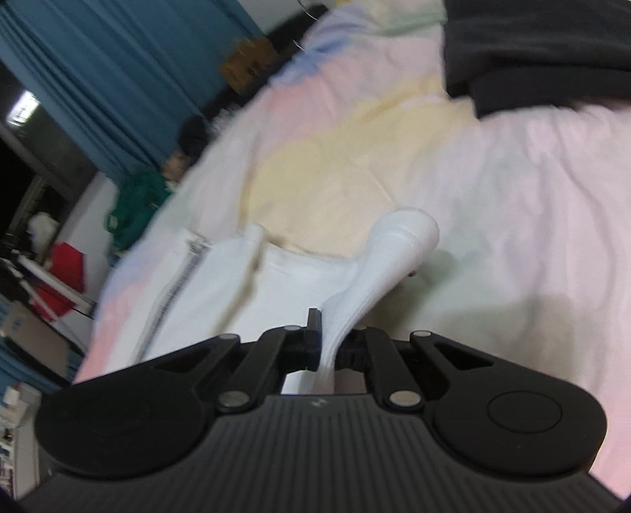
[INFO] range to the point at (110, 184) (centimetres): 139
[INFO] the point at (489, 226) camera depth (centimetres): 18
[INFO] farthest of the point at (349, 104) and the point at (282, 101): point at (282, 101)
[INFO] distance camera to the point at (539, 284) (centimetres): 14
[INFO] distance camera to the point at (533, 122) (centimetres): 19
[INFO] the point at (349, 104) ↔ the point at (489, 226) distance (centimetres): 30
